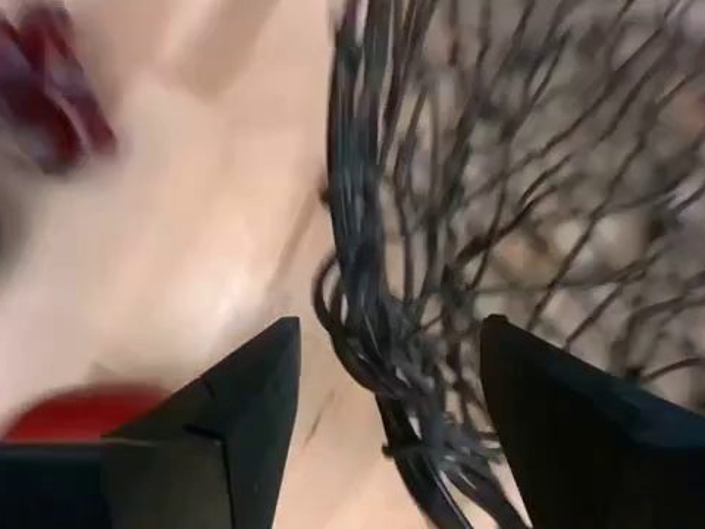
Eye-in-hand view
Pixel (x=648, y=206) sits 22.2 cm from the camera.
When pixel (x=282, y=38) and pixel (x=125, y=419) are compared by distance to the camera, the closer is pixel (x=125, y=419).
Of pixel (x=234, y=462) and pixel (x=384, y=470), nearest the camera position is pixel (x=234, y=462).
In camera coordinates, pixel (x=96, y=25) has a depth of 23.0 cm.
The camera sees pixel (x=385, y=103) at a depth of 21.7 cm.
